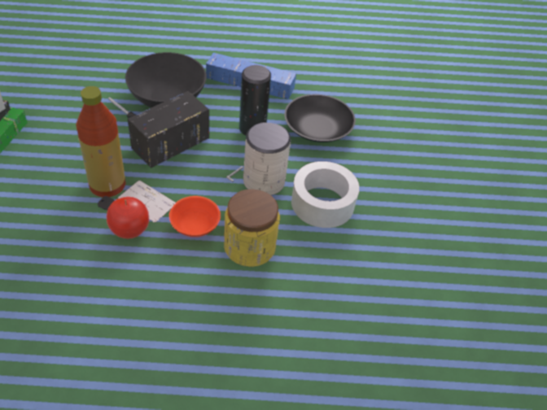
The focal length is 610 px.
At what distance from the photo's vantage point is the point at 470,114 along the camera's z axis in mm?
1256

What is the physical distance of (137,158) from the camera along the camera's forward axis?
1.102 m

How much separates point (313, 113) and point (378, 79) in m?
0.194

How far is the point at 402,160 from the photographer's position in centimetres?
115.1

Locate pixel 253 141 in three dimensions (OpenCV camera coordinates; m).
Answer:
(-0.033, -0.104, 0.994)

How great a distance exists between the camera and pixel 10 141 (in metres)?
1.101

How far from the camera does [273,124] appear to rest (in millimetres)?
1024

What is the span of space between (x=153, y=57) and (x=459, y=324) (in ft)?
2.518

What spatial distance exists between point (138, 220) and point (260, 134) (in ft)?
0.797

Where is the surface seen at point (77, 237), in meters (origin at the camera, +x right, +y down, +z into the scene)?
(-0.316, 0.052, 0.973)

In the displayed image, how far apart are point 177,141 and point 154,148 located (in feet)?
0.168

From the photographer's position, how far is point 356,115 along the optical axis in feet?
4.030

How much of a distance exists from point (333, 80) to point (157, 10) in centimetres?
46.1

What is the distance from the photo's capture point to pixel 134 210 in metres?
0.943

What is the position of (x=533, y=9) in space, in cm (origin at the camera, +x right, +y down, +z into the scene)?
(64.1, -48.3, 154.7)

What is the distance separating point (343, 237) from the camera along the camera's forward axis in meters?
1.017

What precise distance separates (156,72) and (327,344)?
0.670m

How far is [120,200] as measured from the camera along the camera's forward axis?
95.2 cm
